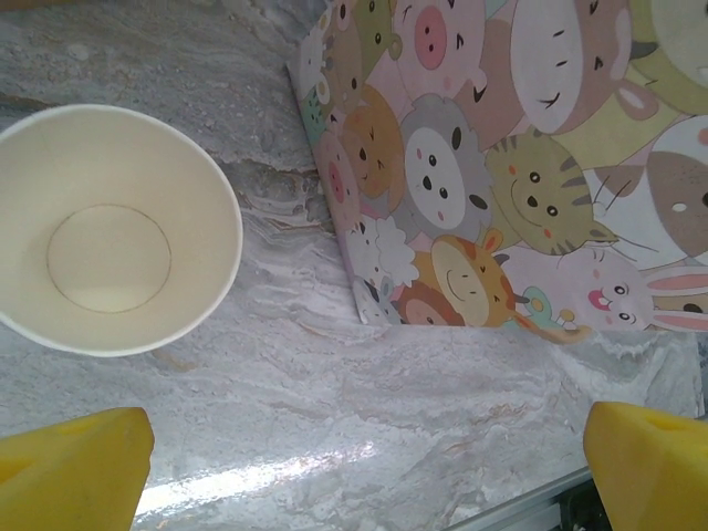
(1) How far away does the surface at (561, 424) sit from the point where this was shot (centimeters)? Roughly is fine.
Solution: Roughly 46 cm.
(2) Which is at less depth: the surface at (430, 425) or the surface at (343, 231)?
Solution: The surface at (343, 231).
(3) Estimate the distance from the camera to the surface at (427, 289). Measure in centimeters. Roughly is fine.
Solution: Roughly 26 cm.
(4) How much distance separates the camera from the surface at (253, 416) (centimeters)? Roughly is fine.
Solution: Roughly 30 cm.
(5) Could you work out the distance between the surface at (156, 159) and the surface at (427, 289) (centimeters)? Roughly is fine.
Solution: Roughly 16 cm.
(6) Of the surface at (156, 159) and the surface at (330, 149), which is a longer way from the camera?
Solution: The surface at (330, 149).
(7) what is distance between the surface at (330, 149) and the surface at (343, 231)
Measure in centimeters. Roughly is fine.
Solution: Roughly 6 cm.
